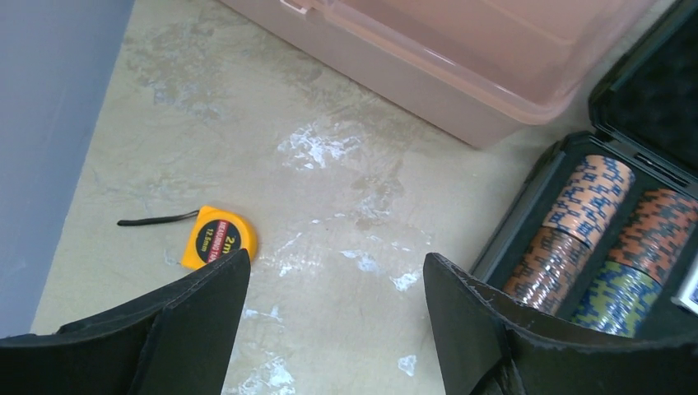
On which side, left or right, of the fingers is the small yellow tape measure seen at [221, 234]? left
On which side, left or right, of the fingers is the case lid seen at [643, 100]? right
How far in the gripper's pointing direction does the small yellow tape measure seen at [221, 234] lie beyond the fingertips in metres? about 0.101 metres
In the direction the gripper is pointing, how far off is the case lid seen at [643, 100] in metres? about 0.153 metres
